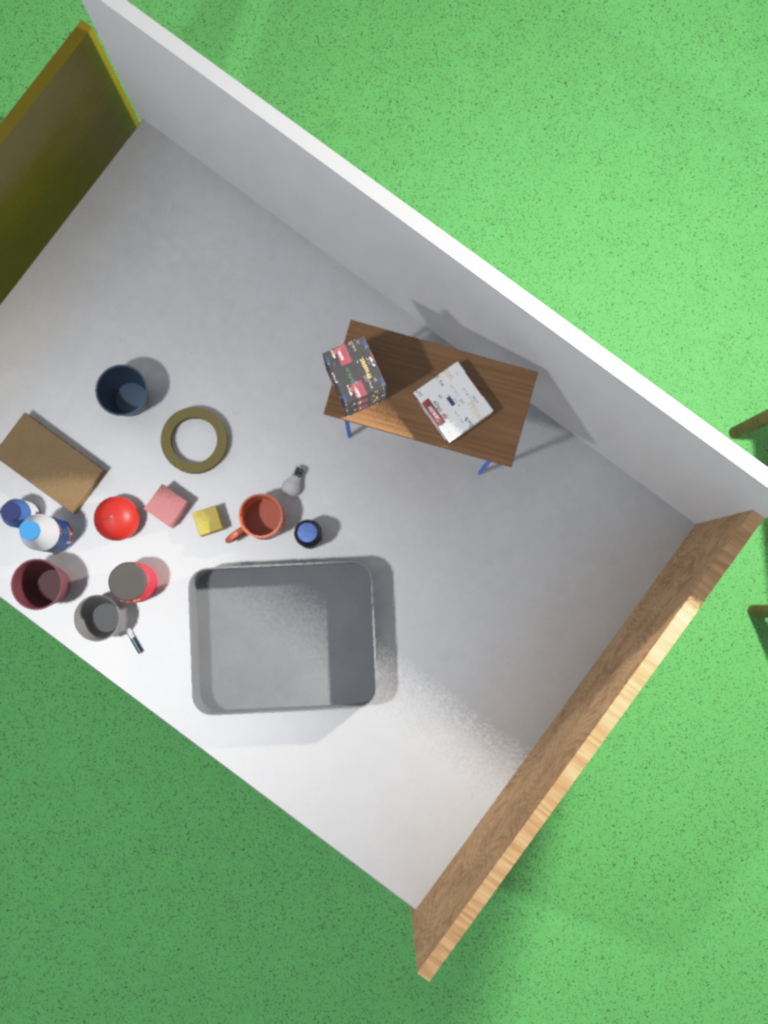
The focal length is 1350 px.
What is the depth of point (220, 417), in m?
2.231
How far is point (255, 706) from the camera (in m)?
2.196
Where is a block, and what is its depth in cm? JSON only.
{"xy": [208, 521], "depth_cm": 217.9}
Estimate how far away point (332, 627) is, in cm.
220.5
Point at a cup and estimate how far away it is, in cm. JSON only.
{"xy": [122, 391], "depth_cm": 222.9}
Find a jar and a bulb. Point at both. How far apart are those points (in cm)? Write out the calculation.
Jar: pixel (133, 582), depth ≈ 211.1 cm
Bulb: pixel (293, 483), depth ≈ 219.4 cm
Difference across the image ≈ 29.1 cm
Depth difference = 219.4 − 211.1 = 8.3 cm
Total distance = √(difference across the image² + depth difference²) = √(29.1² + 8.3²) = 30.3 cm
